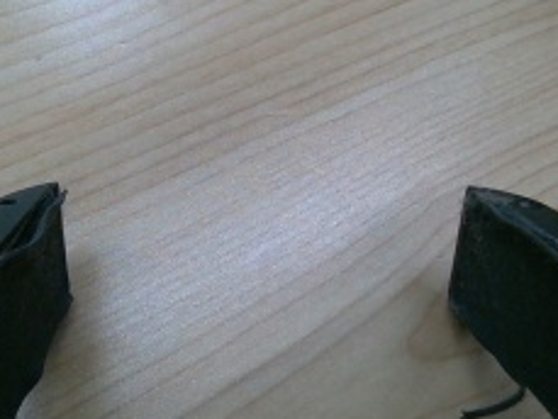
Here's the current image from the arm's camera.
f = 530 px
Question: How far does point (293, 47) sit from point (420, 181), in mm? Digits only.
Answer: 47

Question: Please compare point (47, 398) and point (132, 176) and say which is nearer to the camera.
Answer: point (47, 398)

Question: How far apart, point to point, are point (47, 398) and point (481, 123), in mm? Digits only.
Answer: 114

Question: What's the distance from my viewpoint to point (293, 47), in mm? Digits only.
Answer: 138

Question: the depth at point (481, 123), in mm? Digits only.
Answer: 134

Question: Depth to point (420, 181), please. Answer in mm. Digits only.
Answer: 125

